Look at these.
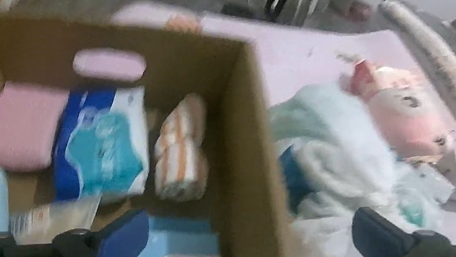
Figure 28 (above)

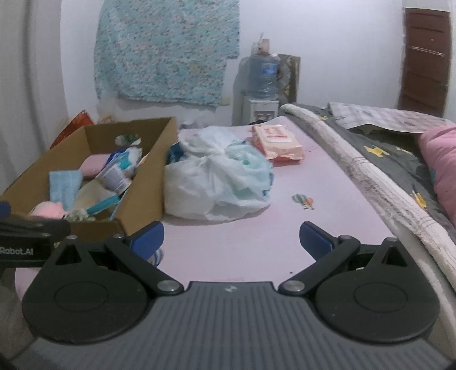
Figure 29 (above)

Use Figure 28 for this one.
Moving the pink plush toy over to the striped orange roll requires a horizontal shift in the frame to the left.
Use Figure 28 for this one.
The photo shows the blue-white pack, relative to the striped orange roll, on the left.
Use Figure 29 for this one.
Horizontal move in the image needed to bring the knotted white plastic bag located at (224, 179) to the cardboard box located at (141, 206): left.
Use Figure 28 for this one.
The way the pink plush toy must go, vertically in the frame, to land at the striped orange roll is down.
